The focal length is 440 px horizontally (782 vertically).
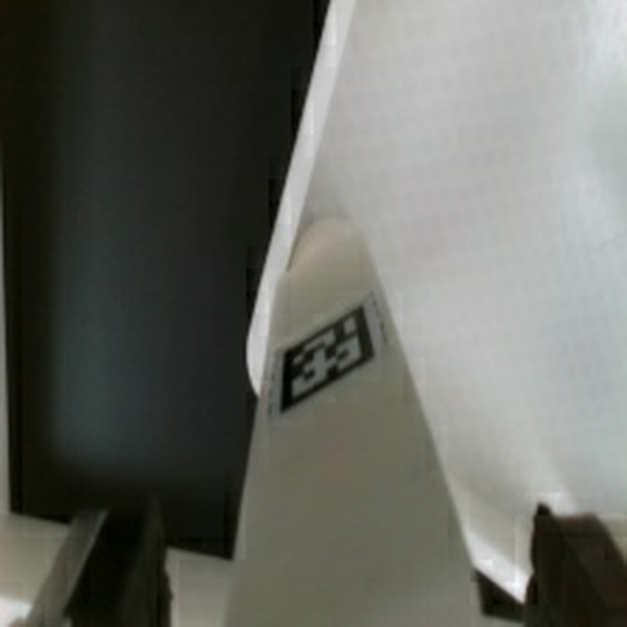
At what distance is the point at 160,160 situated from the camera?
169mm

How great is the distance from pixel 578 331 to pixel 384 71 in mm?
99

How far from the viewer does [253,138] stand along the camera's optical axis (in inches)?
6.59

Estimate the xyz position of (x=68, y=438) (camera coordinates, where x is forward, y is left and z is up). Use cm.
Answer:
(18.7, 10.5, -3.1)

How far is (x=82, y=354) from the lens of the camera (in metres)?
0.181

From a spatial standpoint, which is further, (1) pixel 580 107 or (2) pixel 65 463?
(2) pixel 65 463

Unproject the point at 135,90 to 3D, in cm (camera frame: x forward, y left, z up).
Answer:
(16.4, 6.7, 4.5)

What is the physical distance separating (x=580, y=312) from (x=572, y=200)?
0.027 meters

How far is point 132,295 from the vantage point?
6.97 inches

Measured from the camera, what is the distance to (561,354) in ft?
0.596

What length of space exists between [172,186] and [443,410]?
12.1 centimetres

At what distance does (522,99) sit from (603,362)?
0.072 metres

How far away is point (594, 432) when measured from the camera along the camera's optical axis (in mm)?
188

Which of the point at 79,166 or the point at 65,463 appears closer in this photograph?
the point at 79,166

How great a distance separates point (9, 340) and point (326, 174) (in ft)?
0.438

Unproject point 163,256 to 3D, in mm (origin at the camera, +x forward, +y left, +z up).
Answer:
(175, 61, 12)

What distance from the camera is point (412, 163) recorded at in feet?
0.553

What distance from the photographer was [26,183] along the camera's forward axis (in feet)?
0.556

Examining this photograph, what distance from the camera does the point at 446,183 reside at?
0.557ft

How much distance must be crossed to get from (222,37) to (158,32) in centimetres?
2.3

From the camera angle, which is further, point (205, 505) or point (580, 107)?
point (205, 505)
